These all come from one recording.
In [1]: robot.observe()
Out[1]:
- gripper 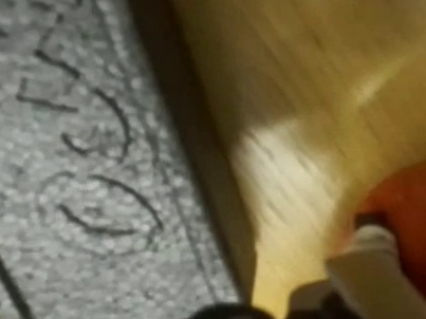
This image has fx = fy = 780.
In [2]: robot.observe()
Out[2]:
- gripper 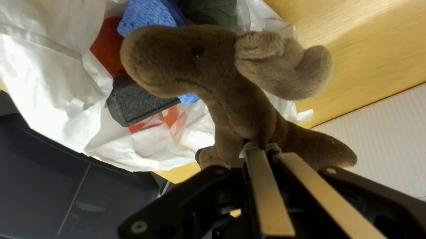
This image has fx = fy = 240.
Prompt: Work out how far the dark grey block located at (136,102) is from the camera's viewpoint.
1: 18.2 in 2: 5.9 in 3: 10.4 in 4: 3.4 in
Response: 3

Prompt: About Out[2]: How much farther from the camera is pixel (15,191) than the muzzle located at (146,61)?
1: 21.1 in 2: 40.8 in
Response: 1

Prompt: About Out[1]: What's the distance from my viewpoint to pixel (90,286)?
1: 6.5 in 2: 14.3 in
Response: 1

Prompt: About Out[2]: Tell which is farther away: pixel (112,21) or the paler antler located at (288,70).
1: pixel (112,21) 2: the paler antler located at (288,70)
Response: 1

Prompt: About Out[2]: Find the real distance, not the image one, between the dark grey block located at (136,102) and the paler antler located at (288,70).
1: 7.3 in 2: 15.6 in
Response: 1

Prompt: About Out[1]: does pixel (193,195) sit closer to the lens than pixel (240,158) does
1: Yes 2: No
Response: 1

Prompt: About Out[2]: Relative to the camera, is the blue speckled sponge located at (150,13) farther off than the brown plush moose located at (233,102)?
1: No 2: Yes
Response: 2

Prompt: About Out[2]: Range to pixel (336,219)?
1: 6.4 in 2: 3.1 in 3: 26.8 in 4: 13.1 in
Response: 2

